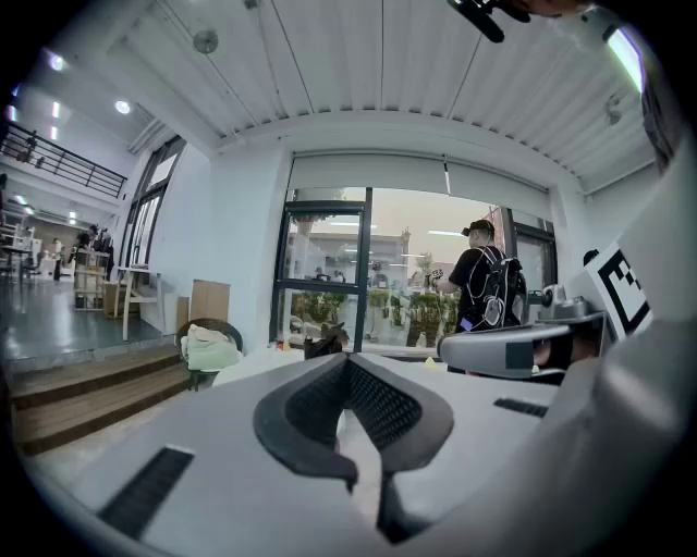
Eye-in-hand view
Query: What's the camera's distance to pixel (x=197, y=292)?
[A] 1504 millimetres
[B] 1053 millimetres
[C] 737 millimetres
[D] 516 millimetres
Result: A
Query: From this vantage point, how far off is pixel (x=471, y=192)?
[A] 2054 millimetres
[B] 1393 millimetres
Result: B
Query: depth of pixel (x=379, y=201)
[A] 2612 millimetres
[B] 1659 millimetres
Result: B
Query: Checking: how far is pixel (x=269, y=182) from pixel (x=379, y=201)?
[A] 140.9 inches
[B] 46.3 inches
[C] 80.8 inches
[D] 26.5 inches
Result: B
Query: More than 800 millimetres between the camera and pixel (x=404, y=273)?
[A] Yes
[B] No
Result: A
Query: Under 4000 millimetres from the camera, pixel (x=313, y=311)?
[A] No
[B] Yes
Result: B
